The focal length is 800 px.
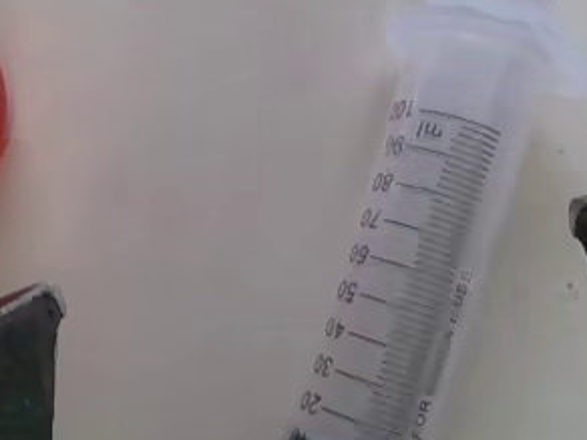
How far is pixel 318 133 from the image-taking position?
207 mm

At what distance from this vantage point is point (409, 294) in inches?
6.76

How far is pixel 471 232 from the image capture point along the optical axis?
175 mm

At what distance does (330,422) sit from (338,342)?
0.017 meters

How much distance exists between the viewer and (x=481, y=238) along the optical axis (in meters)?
0.176

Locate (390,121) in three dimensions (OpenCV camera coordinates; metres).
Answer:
(0.022, -0.022, 0.182)

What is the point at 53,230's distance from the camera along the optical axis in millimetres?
214

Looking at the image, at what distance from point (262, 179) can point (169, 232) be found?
2.8 cm

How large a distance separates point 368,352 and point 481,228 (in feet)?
0.120

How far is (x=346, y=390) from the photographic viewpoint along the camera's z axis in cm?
17.0

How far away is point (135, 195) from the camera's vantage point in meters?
0.212

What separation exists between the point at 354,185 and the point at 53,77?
90 millimetres

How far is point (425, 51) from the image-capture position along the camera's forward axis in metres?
0.182

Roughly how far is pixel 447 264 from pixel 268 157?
5.9cm

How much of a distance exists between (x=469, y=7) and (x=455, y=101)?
0.081 feet

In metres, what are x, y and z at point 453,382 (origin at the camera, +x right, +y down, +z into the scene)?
(0.038, 0.039, 0.191)

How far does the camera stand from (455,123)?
174 mm

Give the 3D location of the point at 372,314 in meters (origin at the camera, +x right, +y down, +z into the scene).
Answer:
(0.017, 0.020, 0.172)
